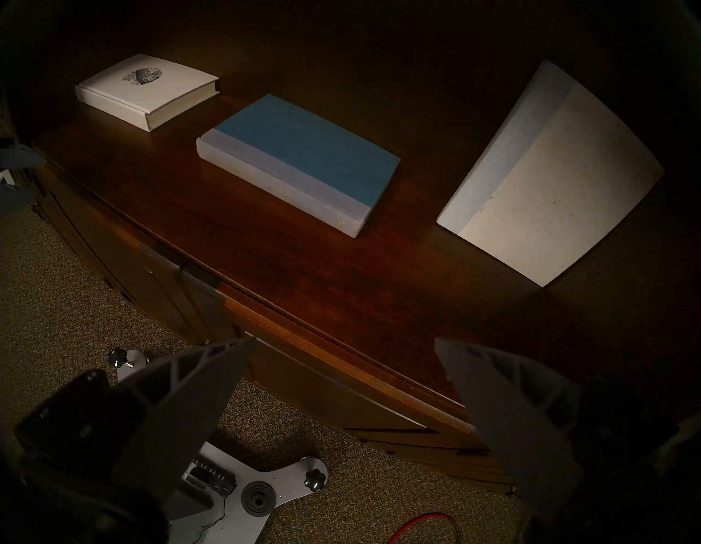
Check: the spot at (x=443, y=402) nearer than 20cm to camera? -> no
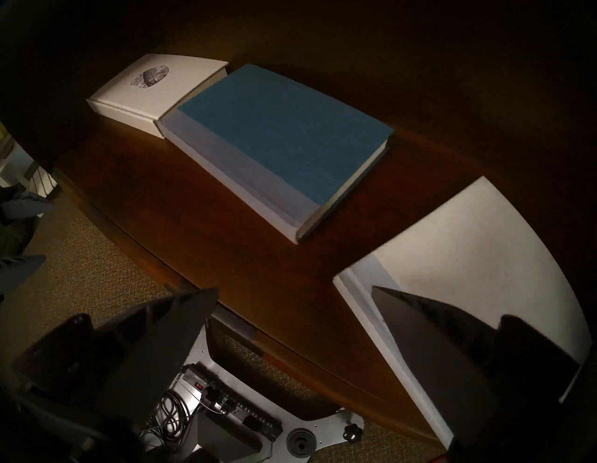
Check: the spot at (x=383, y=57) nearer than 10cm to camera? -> no
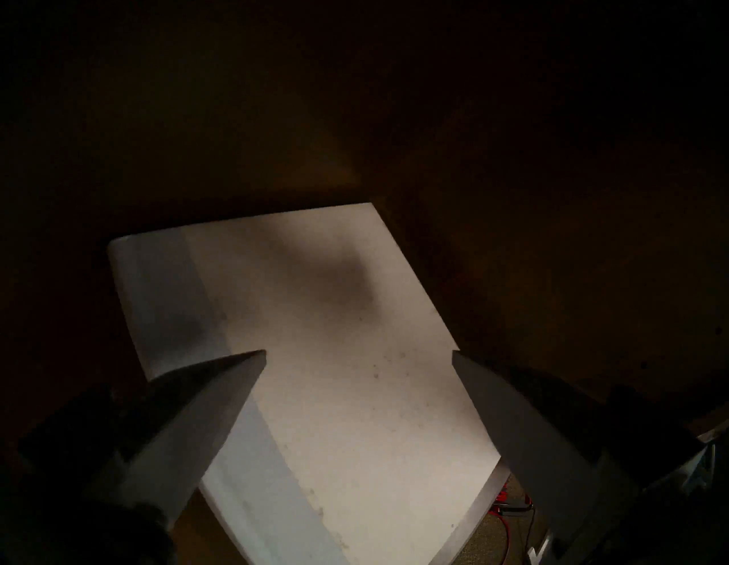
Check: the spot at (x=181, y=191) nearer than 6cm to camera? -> no
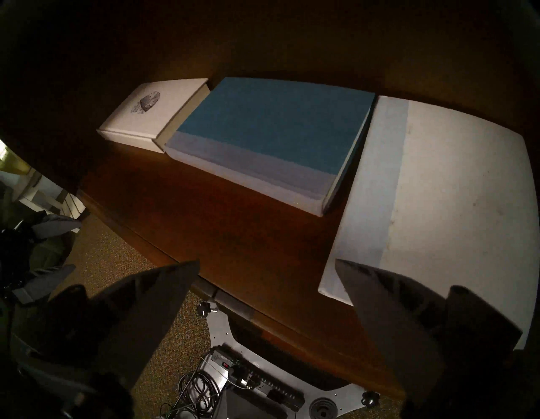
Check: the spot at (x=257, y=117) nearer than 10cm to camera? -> no
